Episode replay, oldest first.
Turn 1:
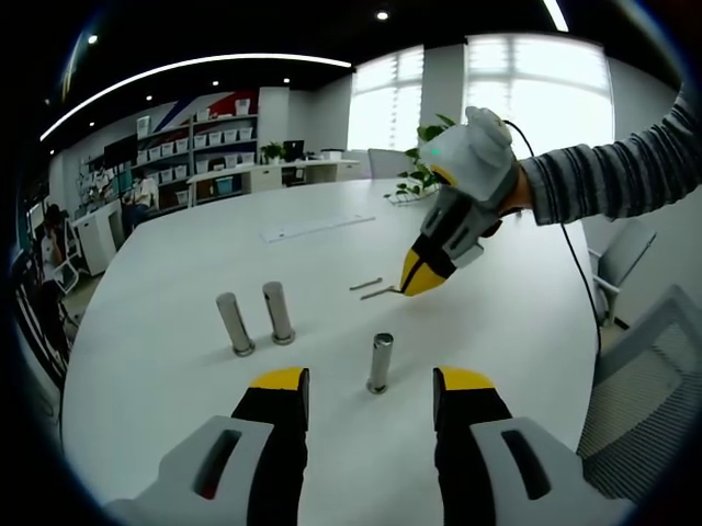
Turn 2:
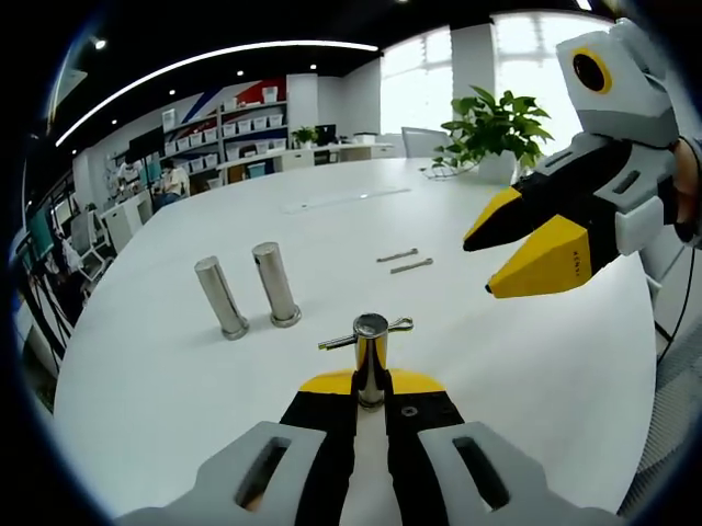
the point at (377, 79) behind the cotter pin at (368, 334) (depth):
333 centimetres
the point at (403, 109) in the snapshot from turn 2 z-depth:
323 centimetres
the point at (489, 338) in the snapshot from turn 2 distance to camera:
16 centimetres
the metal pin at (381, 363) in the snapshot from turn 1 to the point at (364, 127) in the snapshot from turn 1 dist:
433 centimetres
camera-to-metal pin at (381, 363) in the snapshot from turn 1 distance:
16 centimetres
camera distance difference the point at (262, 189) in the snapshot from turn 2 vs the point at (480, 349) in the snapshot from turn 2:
48 centimetres
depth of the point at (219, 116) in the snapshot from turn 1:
339 centimetres
